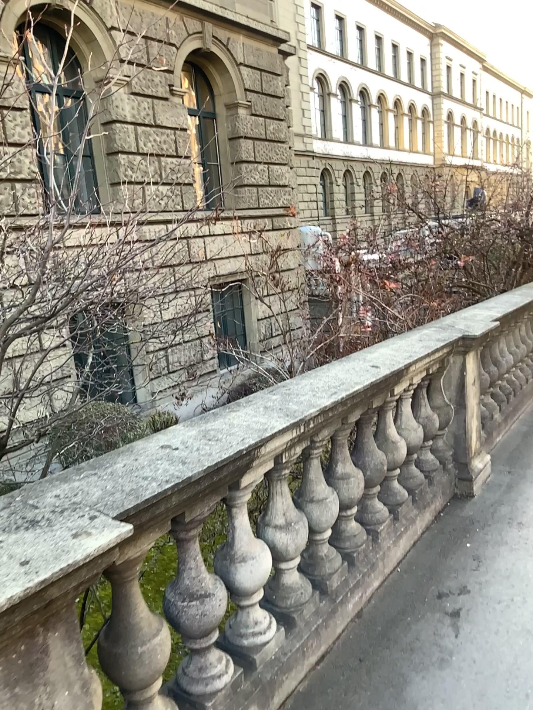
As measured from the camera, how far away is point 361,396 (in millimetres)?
2475

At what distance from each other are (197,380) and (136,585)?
1164 millimetres

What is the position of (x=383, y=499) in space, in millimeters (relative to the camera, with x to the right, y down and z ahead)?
(581, 750, 2904)

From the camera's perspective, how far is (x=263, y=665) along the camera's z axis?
2.06 m

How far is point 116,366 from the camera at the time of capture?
2213mm

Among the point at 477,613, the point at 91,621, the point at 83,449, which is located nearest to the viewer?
the point at 83,449

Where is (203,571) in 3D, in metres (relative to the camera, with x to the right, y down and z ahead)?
(-0.20, 0.71, 1.87)

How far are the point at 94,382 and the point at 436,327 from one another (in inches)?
80.7

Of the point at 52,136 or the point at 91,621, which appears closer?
the point at 52,136

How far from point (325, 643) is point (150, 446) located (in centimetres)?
121

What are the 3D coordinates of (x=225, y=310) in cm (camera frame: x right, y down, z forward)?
(-31, -28, 456)

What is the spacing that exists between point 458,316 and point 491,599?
1673 mm

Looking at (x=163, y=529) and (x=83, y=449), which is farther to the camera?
(x=83, y=449)

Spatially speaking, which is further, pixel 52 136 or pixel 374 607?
pixel 374 607

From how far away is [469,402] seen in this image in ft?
12.2

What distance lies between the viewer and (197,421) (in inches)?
77.0

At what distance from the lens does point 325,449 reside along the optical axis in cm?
242

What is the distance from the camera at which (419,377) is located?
3242 millimetres

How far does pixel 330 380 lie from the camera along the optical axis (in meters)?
2.40

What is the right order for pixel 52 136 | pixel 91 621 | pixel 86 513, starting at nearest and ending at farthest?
1. pixel 86 513
2. pixel 52 136
3. pixel 91 621

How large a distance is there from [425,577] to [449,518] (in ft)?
2.17

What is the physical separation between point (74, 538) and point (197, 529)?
0.70m

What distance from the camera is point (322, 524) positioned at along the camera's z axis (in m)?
2.46
